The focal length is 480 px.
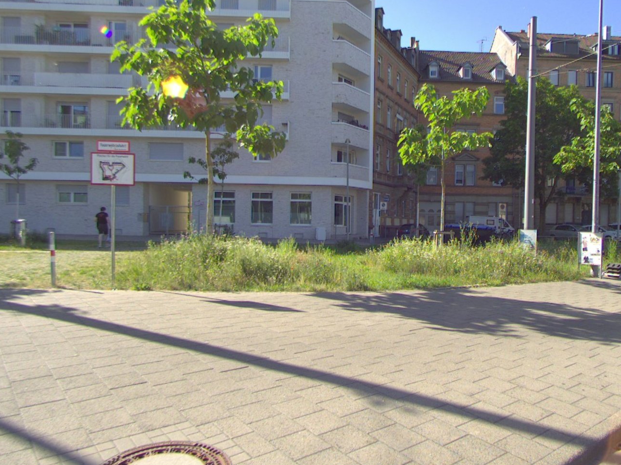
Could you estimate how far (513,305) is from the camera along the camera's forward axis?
26.2 feet

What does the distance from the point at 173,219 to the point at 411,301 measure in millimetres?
36211

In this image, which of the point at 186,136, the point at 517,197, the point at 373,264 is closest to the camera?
the point at 373,264

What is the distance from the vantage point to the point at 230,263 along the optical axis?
10292mm

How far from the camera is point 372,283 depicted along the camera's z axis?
31.9 ft

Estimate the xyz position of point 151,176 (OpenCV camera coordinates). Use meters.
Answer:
(-11.09, -3.84, 34.78)

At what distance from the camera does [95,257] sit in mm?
15129

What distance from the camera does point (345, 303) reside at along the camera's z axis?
7.76 m

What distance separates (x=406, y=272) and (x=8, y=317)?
314 inches

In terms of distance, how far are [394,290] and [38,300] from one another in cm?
584

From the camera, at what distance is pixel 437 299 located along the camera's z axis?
8.26 meters

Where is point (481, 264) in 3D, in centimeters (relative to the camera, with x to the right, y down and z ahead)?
(410, 75, 1112)

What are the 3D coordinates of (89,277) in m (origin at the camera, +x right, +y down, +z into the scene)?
(-4.38, 0.87, 9.95)

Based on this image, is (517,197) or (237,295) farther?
(517,197)

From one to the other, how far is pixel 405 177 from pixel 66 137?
26.5 m

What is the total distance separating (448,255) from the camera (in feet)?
42.9

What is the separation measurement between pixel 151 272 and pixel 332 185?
25.2m

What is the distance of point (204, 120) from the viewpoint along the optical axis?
1018 centimetres

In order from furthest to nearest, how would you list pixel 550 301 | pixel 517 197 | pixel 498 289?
pixel 517 197, pixel 498 289, pixel 550 301

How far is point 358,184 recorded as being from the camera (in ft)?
116

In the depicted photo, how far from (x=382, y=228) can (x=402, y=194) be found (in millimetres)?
4113

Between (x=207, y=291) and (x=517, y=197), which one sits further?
(x=517, y=197)

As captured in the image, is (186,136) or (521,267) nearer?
(521,267)
